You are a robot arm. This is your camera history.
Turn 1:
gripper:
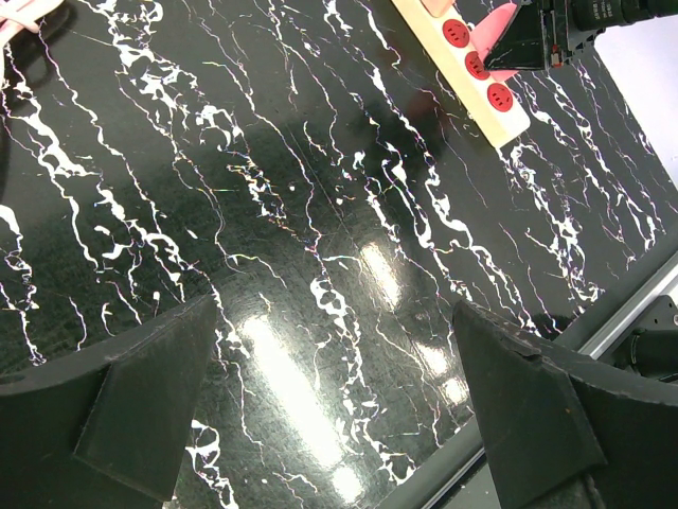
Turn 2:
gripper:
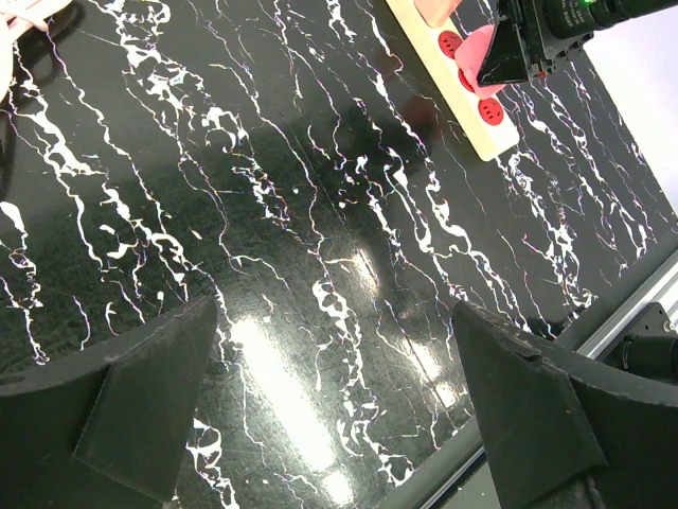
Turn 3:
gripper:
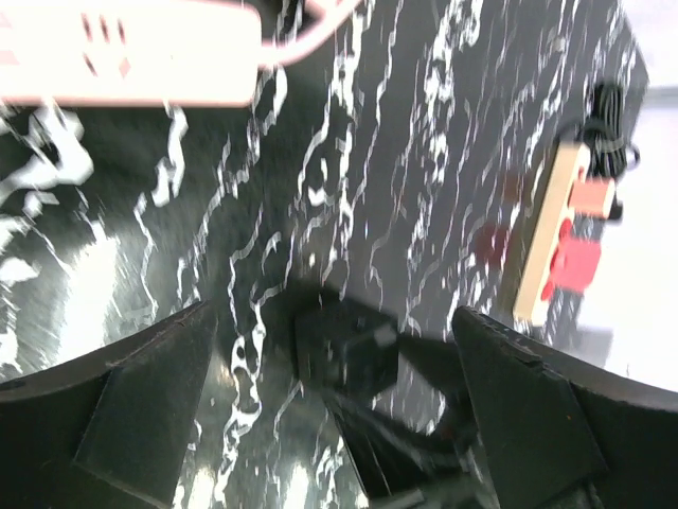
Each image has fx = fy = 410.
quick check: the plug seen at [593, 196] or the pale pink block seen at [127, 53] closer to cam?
The pale pink block.
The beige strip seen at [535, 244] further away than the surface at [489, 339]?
Yep.
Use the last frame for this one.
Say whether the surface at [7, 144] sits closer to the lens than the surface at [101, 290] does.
Yep.
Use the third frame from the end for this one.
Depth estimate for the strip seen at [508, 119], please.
47.6 centimeters.
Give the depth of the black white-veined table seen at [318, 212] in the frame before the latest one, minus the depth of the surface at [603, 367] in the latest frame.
-38.3 centimeters.
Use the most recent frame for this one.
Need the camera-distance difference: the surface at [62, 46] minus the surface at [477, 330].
3.8 centimeters.
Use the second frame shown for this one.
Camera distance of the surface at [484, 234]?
47.8 centimeters.
